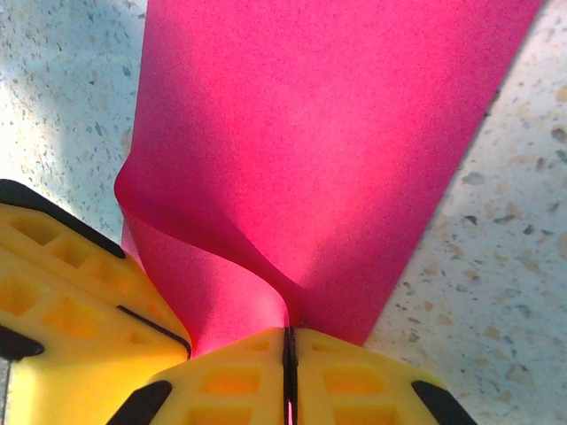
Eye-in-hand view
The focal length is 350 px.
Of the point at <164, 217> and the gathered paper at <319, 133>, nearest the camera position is the gathered paper at <319, 133>.
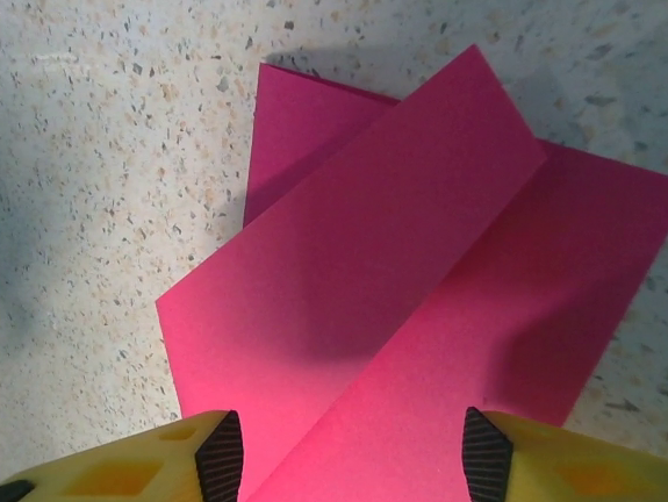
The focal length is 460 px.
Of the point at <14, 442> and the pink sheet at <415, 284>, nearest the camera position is the pink sheet at <415, 284>.
